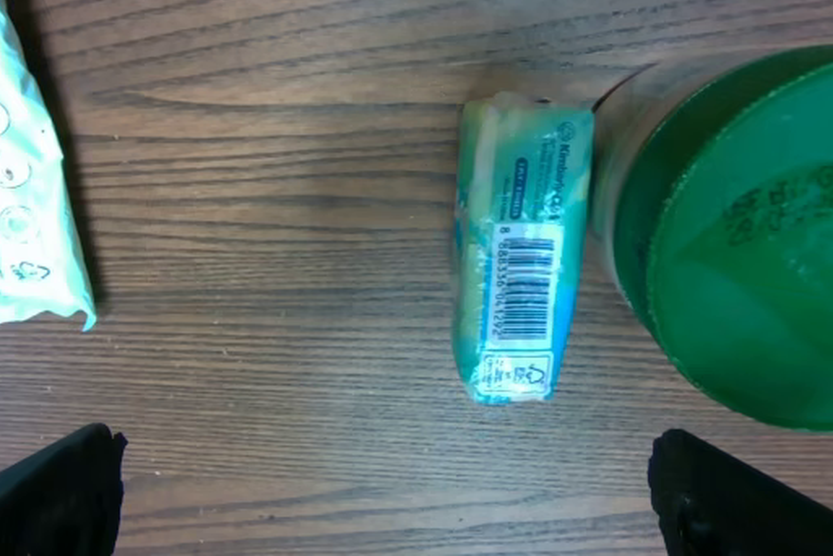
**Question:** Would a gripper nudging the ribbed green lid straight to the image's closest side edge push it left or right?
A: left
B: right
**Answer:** B

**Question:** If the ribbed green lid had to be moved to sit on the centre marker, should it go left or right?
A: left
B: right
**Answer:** A

